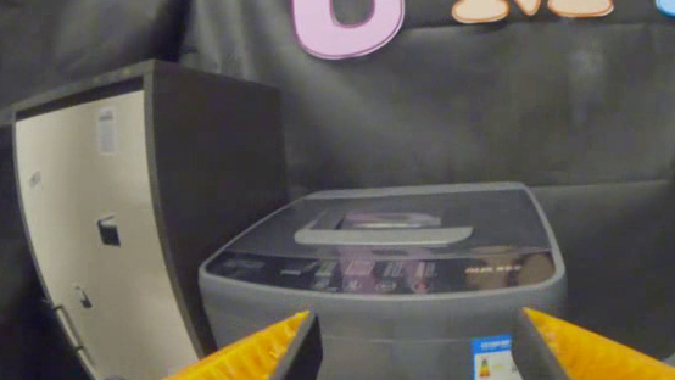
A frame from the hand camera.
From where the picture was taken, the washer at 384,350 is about 0.28 meters away.
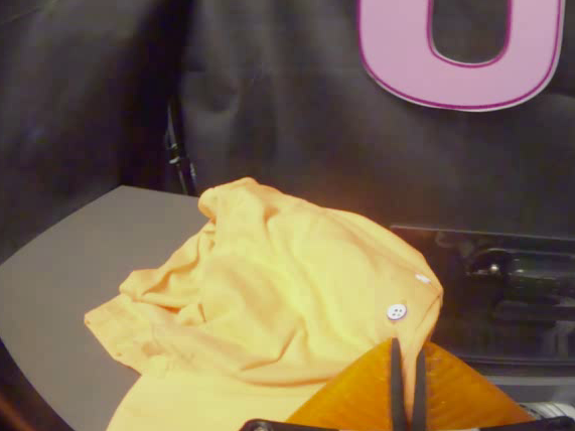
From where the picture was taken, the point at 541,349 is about 0.29 meters away.
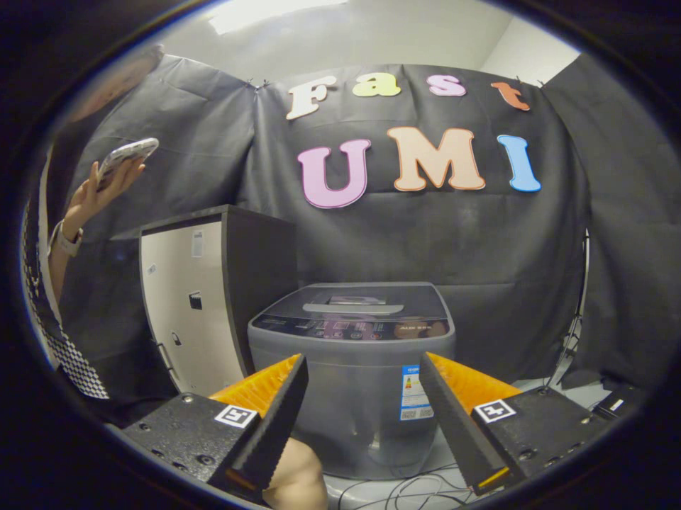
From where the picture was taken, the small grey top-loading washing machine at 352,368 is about 0.28 meters away.
